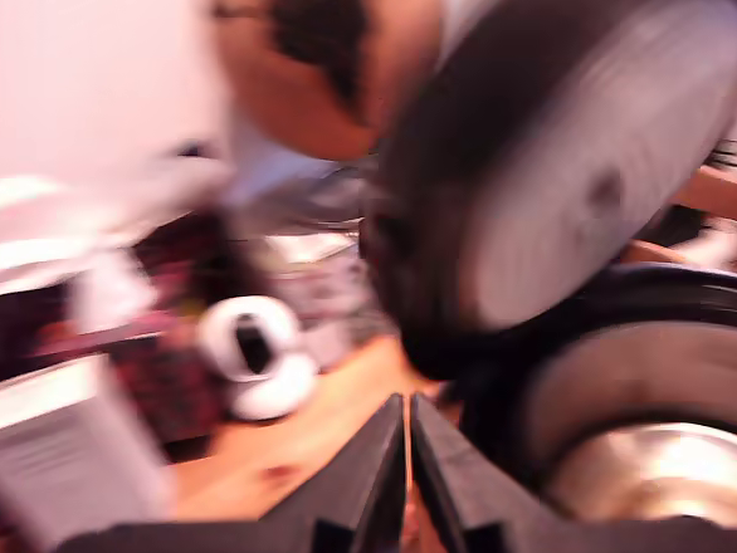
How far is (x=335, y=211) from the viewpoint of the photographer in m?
0.858

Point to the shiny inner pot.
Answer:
(662, 479)

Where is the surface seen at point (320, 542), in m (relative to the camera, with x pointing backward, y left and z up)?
(-0.059, 0.005, -0.027)

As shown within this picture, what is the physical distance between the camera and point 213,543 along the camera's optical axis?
56mm

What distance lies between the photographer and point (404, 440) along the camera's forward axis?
0.114 metres

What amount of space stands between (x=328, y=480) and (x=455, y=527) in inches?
0.88

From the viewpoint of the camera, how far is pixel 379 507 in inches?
3.57

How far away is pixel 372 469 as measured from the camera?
93 millimetres

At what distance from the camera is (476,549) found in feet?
0.217

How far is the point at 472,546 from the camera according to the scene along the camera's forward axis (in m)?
0.068

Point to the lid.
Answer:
(567, 167)

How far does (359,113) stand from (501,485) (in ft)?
2.229

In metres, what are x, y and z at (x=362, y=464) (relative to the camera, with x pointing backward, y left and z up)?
(-0.096, 0.001, -0.032)

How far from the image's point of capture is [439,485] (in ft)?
0.292
